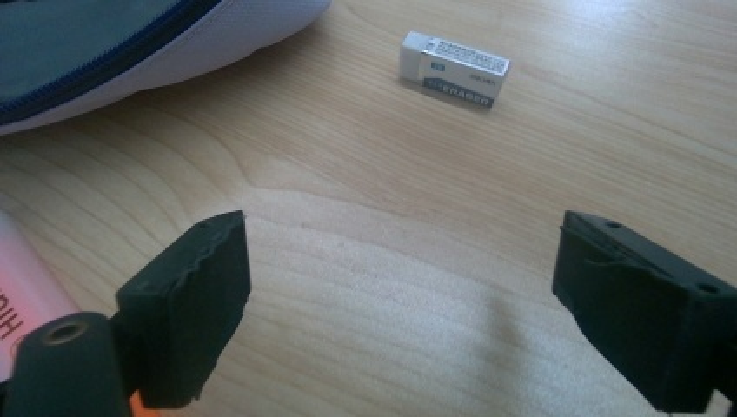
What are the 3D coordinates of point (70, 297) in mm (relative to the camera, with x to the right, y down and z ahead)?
(-96, 29, 121)

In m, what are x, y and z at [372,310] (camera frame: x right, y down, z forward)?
(0.002, 0.033, 0.120)

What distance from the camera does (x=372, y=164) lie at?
5.77 inches

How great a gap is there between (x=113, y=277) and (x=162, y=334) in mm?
85

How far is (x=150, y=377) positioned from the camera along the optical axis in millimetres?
62

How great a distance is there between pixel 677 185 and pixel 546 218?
53 millimetres

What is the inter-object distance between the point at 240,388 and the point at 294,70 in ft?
0.428

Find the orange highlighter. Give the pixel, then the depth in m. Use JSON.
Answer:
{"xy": [30, 278], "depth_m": 0.114}

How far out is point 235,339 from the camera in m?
0.117

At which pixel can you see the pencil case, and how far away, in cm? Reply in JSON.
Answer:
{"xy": [157, 52], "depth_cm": 12.1}

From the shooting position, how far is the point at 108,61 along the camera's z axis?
0.394ft

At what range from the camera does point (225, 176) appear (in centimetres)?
14.5

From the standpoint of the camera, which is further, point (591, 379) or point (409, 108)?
point (409, 108)

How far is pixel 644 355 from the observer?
0.067 metres

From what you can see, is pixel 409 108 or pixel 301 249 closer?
pixel 301 249

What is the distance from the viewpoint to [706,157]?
0.145 meters

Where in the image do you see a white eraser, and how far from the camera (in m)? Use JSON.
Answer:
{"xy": [454, 70], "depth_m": 0.151}

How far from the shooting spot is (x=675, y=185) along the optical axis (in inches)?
5.50

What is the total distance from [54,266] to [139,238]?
0.029 m

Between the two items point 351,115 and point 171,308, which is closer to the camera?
point 171,308
